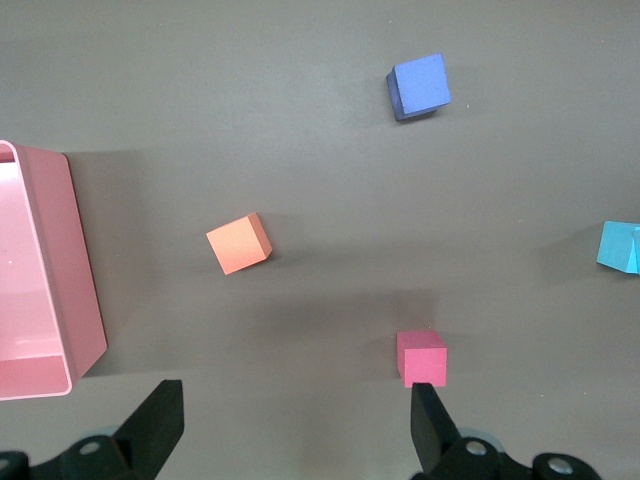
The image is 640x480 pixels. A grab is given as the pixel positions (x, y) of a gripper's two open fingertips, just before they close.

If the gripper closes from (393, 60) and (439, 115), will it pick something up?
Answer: Yes

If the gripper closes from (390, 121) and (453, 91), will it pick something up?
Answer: Yes

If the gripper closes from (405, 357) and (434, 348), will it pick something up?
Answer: No

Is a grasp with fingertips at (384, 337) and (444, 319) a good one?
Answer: No

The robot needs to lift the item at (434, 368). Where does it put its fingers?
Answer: [[390, 360], [450, 344]]

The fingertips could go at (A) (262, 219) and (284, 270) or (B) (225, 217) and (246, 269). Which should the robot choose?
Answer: B

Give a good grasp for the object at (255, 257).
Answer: [[230, 211], [254, 269]]

